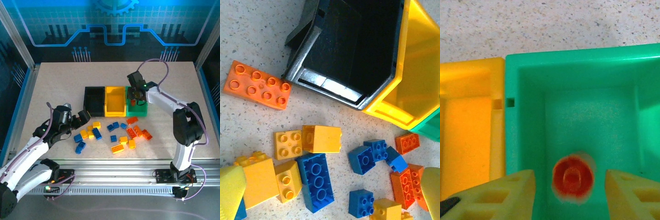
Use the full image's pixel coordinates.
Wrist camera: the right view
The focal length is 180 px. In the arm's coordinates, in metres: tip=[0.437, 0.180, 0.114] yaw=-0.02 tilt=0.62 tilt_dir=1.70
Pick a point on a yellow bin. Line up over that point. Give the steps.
Yellow bin: pixel (466, 119)
Where the gripper would land: (578, 158)
Offset right in the picture ~ -0.129 m
Offset up in the picture ~ 0.043 m
Picture right, in the arm's axes = (cos(yaw), sin(yaw)) = (cos(-0.02), sin(-0.02)) = (1.000, -0.020)
Picture up, in the arm's axes = (-sin(yaw), cos(yaw)) = (0.020, 1.000)
Move = offset right * picture right + offset up * picture up = -0.129 * (1.000, -0.020) + 0.043 * (0.020, 1.000) = (-0.128, 0.046) m
Goal = tip + move = (0.437, 0.180) + (-0.128, 0.046) = (0.309, 0.226) m
Length of the move = sqrt((-0.128)**2 + 0.046**2) = 0.136 m
Already lined up (within 0.02 m)? 0.136 >= 0.02, so no
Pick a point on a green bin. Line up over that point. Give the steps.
Green bin: pixel (593, 52)
Where the gripper would land: (578, 158)
Offset right in the picture ~ 0.015 m
Offset up in the picture ~ 0.077 m
Picture right, in the arm's axes = (cos(yaw), sin(yaw)) = (cos(-0.02), sin(-0.02)) = (1.000, -0.020)
Picture up, in the arm's axes = (-sin(yaw), cos(yaw)) = (0.020, 1.000)
Move = offset right * picture right + offset up * picture up = 0.015 * (1.000, -0.020) + 0.077 * (0.020, 1.000) = (0.017, 0.077) m
Goal = tip + move = (0.437, 0.180) + (0.017, 0.077) = (0.454, 0.257) m
Length of the move = sqrt(0.017**2 + 0.077**2) = 0.079 m
Already lined up (within 0.02 m)? 0.079 >= 0.02, so no
